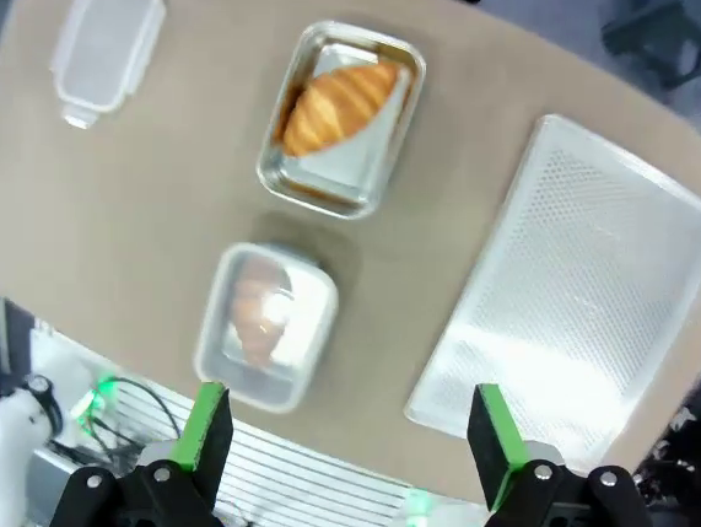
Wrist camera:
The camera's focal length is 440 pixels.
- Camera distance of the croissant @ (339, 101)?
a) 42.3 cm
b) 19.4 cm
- a) 42.3 cm
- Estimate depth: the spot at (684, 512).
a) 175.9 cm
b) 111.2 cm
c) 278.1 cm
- b) 111.2 cm
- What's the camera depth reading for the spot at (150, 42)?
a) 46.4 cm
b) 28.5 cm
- a) 46.4 cm
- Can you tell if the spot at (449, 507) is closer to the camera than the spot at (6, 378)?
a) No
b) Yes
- b) Yes
